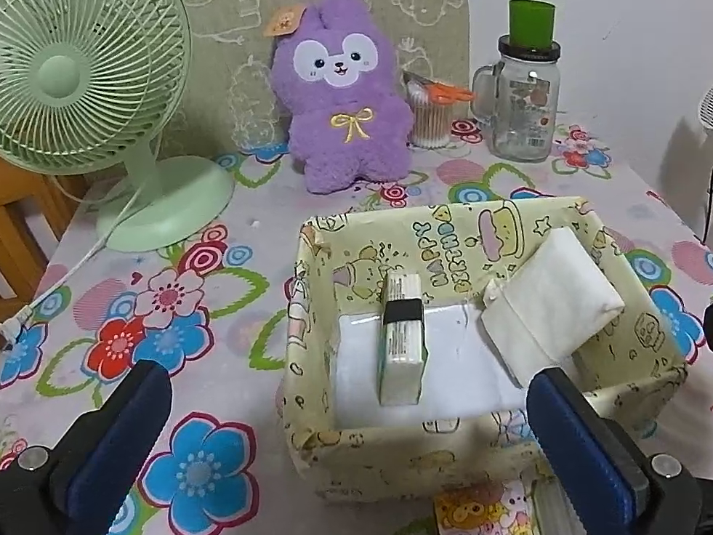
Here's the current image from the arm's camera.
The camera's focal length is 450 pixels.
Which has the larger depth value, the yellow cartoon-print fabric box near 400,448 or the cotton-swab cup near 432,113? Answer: cotton-swab cup
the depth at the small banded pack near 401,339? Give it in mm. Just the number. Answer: 249
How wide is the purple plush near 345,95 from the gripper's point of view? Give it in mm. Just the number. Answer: 133
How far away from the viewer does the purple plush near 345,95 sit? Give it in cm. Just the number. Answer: 43.9
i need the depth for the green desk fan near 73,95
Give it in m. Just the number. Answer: 0.284
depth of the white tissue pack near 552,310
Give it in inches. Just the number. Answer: 9.7
